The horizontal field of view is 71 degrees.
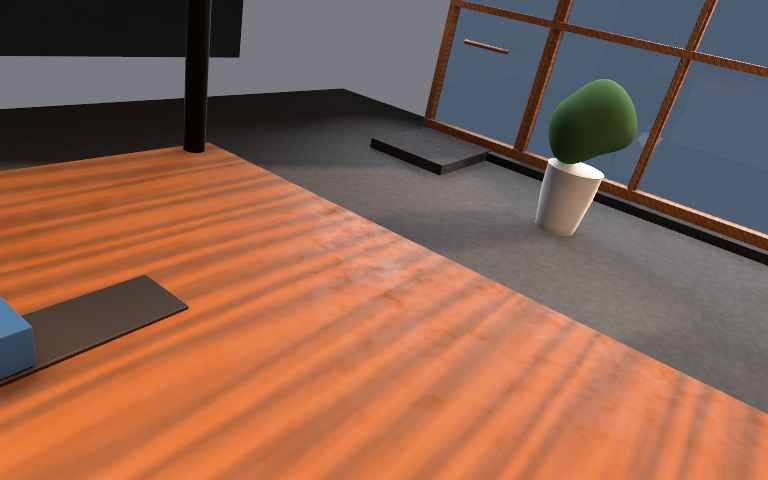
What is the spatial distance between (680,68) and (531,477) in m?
4.463

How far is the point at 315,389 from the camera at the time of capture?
22.29 inches

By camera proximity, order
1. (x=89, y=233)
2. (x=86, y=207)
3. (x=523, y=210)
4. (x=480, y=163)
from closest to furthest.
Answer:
(x=89, y=233) → (x=86, y=207) → (x=523, y=210) → (x=480, y=163)

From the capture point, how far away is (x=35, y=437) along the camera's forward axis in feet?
1.483

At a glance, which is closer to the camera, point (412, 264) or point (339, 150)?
point (412, 264)

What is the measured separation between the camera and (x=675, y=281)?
3.445 meters

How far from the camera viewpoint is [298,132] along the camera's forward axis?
479.8 centimetres

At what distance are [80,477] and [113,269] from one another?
0.321 meters

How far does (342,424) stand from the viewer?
530mm

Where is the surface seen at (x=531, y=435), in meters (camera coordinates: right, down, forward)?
(0.156, 0.207, 0.566)

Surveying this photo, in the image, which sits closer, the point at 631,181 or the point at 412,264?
the point at 412,264

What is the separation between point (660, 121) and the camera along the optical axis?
428.4 centimetres

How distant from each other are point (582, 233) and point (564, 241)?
0.292 meters

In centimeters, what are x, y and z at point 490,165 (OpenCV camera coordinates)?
(100.3, -70.2, 503.0)

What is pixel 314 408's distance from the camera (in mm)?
542

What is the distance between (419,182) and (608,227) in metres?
1.498

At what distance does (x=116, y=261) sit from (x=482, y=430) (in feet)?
1.675

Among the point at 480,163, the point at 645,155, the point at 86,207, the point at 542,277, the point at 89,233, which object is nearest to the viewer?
the point at 89,233

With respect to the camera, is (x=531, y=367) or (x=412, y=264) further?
(x=412, y=264)

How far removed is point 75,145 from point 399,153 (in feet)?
8.025

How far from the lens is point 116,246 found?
2.428 ft

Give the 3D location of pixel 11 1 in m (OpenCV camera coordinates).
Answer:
(-3.540, -2.267, 5.075)

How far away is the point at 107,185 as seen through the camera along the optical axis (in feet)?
2.963
